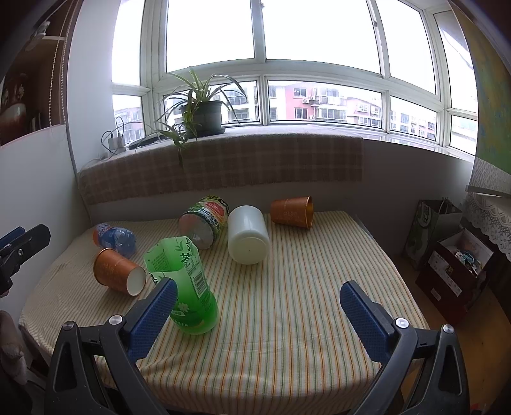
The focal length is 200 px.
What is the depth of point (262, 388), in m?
0.15
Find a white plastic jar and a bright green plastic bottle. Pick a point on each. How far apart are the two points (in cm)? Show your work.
White plastic jar: pixel (247, 235), depth ~ 30.6 cm
Bright green plastic bottle: pixel (183, 281), depth ~ 17.5 cm
Difference in the image plane ~ 6.7 cm
Depth difference = 30.6 - 17.5 = 13.1 cm
Total distance = sqrt(difference in the image plane**2 + depth difference**2) = sqrt(6.7**2 + 13.1**2) = 14.7 cm
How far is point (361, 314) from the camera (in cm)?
7.5
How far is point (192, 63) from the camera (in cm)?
90.0
